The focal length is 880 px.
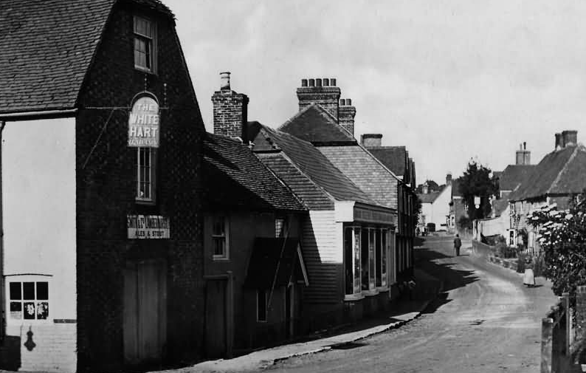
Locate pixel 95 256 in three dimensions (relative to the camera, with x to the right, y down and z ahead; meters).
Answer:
(-4.37, 1.55, 19.46)

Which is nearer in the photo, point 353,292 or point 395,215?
point 353,292

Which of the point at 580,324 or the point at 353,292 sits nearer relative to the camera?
the point at 580,324

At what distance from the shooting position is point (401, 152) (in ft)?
188

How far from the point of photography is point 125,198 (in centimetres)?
2068

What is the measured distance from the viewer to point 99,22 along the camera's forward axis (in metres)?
20.0

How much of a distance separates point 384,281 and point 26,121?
81.6 ft

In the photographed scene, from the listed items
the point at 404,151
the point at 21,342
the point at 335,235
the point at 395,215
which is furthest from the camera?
the point at 404,151

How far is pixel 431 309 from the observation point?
39.1 m

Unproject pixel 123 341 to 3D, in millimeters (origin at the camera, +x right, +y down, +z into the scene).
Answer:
(-3896, 3565, 20235)

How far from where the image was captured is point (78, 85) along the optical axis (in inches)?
751

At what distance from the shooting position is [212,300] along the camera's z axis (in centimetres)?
2585

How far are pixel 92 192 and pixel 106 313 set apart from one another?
107 inches

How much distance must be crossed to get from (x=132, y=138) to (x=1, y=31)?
420 centimetres

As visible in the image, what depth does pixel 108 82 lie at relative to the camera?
65.9ft

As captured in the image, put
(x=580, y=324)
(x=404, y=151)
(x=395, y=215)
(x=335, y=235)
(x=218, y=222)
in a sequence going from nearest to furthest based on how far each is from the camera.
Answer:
(x=580, y=324) → (x=218, y=222) → (x=335, y=235) → (x=395, y=215) → (x=404, y=151)

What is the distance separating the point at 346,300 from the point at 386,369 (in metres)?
14.4

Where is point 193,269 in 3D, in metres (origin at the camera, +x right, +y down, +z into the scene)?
(-2.69, 2.24, 23.85)

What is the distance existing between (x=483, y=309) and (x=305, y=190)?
9.42m

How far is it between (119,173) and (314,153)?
22.3 metres

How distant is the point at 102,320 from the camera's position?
64.1 ft

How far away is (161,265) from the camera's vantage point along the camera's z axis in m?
22.3

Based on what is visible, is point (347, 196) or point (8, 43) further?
point (347, 196)
